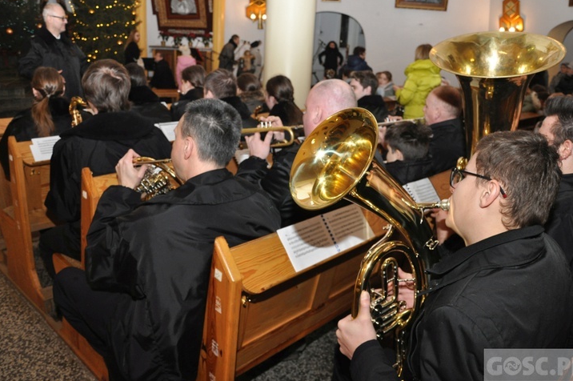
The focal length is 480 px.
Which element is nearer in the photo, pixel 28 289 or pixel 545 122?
pixel 545 122

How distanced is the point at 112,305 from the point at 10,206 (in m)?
2.20

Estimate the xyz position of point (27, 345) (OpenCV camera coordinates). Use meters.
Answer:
(-1.58, 0.94, 2.94)

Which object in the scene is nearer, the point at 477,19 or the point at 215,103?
the point at 215,103

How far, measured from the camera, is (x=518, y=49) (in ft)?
9.86

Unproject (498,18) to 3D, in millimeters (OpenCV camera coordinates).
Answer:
(6031, -4891, 13566)

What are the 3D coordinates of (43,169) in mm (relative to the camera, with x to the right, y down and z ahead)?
(-1751, -153, 3467)

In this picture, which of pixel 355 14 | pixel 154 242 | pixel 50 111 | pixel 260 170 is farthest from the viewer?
pixel 355 14

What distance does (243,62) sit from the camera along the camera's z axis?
1190 cm

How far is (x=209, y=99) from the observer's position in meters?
2.35

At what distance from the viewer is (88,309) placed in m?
2.42

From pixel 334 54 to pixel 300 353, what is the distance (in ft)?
36.6

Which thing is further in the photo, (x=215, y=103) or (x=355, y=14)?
(x=355, y=14)

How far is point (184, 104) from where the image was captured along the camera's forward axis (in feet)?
15.0

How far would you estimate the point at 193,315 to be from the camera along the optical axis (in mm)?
2012

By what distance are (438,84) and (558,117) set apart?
3868 mm

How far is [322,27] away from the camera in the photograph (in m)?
14.1

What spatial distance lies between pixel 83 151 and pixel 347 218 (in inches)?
66.8

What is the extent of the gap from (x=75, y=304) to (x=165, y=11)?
1035cm

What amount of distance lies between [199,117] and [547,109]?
73.7 inches

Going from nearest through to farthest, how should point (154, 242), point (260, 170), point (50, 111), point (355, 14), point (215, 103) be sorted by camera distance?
point (154, 242)
point (215, 103)
point (260, 170)
point (50, 111)
point (355, 14)

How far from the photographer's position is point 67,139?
294cm

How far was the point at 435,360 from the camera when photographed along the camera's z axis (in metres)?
1.24
